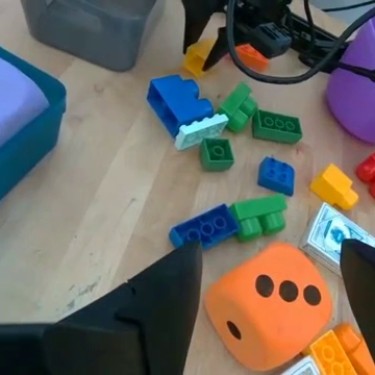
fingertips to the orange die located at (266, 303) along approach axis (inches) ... 4.6
